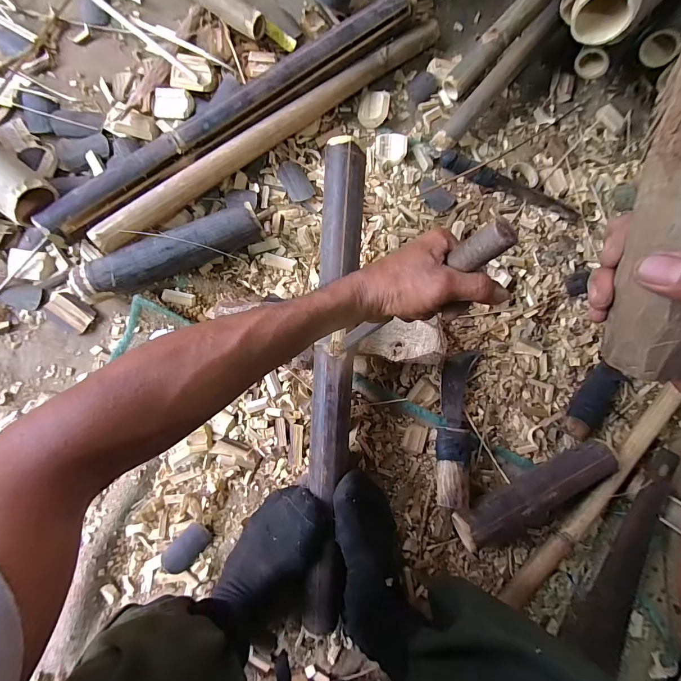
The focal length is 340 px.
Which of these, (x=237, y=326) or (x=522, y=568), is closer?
(x=237, y=326)

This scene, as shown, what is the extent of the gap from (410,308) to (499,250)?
79 mm

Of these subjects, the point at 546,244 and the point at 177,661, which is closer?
the point at 177,661

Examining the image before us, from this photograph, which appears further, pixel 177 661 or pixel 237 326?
pixel 237 326

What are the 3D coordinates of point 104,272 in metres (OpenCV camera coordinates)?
(-0.320, -0.092, 0.472)

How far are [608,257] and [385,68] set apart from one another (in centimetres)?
53.5

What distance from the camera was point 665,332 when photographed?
0.188 m

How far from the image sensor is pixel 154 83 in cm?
54.0

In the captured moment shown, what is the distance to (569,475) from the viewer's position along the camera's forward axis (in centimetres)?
50.4

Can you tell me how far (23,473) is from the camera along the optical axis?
0.605ft

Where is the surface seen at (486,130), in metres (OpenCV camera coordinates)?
(0.257, -0.367, 0.590)

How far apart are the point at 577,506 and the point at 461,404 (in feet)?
0.763

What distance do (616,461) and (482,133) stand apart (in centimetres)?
57.1

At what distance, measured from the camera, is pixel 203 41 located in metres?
0.565

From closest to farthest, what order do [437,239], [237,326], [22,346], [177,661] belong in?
1. [177,661]
2. [237,326]
3. [437,239]
4. [22,346]

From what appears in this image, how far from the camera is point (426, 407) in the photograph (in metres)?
0.537

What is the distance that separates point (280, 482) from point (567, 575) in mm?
475

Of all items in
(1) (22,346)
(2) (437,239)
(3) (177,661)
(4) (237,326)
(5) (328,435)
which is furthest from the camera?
(1) (22,346)

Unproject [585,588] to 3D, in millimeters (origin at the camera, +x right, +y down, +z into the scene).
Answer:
(381, 384, 537)

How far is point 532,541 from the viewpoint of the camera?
1.788 ft

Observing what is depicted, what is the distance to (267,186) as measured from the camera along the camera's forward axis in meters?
0.541

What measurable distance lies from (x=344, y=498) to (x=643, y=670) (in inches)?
22.20

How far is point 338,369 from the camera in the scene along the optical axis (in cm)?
45.1
